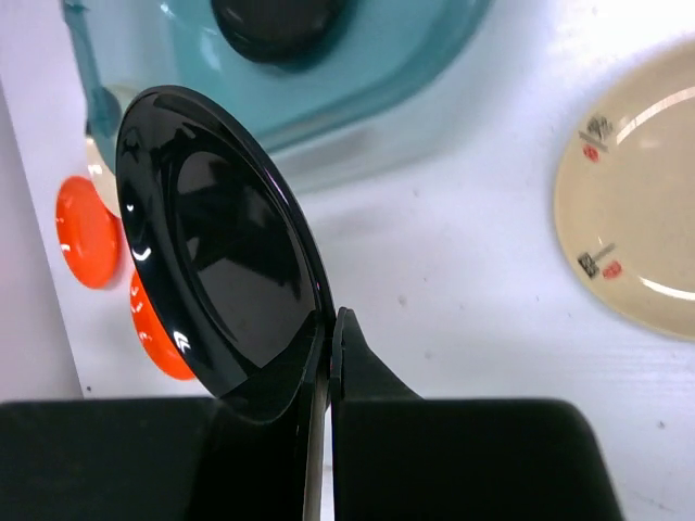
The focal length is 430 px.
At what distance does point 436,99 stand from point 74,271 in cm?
54.3

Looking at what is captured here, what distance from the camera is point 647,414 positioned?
25.2 cm

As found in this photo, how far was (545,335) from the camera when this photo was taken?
276mm

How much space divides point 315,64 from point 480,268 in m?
0.199

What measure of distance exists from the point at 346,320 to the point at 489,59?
21.5 centimetres

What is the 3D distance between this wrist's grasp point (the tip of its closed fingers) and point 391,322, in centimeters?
19.5

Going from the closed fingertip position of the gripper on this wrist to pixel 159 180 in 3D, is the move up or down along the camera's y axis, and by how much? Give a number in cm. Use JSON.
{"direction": "up", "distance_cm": 5.7}

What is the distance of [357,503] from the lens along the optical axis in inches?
1.13

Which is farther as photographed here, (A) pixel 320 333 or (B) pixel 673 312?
(B) pixel 673 312

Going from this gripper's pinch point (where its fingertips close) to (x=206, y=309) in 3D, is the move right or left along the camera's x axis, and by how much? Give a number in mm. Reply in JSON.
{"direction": "left", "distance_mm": 66}

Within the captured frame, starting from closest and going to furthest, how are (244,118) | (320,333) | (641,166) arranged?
(320,333)
(641,166)
(244,118)

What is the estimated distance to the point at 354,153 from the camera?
328mm

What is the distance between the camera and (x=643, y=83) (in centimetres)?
21.8

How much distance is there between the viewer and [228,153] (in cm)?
16.5

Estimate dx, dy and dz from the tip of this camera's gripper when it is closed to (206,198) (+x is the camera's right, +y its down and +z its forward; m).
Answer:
(-0.057, -0.048, 0.036)

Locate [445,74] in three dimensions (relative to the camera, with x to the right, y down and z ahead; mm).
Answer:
(63, -124, 279)

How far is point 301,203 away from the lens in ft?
1.199

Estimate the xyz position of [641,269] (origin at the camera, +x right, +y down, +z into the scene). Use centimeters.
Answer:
(16.2, 0.3, 23.6)

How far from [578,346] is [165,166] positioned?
25.6cm

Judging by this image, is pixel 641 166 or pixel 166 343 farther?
pixel 166 343

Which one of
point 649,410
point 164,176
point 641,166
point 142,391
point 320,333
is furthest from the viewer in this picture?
point 142,391

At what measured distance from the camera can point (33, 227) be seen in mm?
701

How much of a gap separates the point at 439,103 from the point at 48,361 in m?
0.753

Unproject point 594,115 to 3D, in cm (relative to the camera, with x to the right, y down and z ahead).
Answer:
(13.3, -8.1, 23.1)

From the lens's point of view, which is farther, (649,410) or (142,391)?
(142,391)

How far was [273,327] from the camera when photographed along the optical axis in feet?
0.599

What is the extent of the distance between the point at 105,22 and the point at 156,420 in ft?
1.883
